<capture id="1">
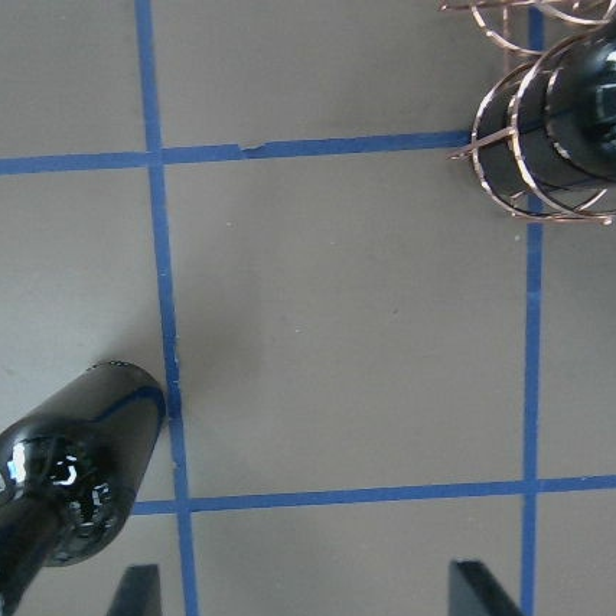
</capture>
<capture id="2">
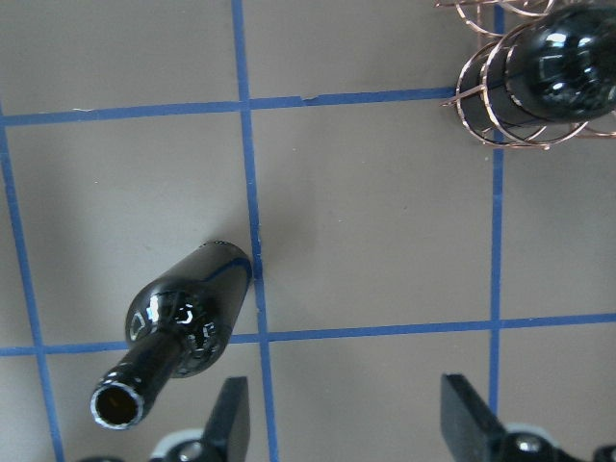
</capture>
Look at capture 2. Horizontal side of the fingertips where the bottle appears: left
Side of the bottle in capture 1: left.
